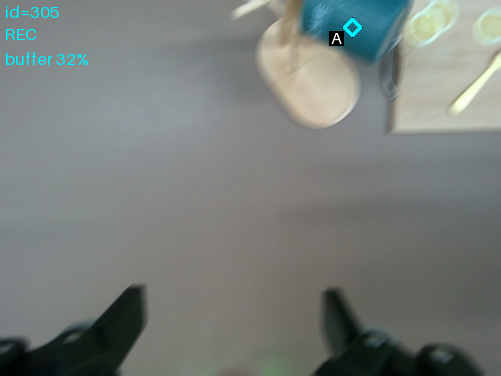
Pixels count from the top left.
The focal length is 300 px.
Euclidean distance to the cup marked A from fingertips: 306mm
